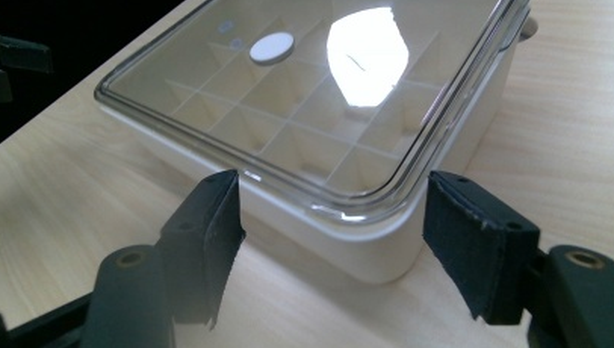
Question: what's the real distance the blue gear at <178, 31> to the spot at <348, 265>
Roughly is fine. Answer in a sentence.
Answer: I can't answer that: there isn't a blue gear in the photo.

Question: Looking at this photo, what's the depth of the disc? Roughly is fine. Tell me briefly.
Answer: Somewhere near 24 cm.

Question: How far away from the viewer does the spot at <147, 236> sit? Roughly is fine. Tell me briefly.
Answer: 27 cm.

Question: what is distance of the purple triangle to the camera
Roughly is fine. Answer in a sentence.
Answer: I don't see a purple triangle.

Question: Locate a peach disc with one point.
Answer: The camera can't see the peach disc from here.

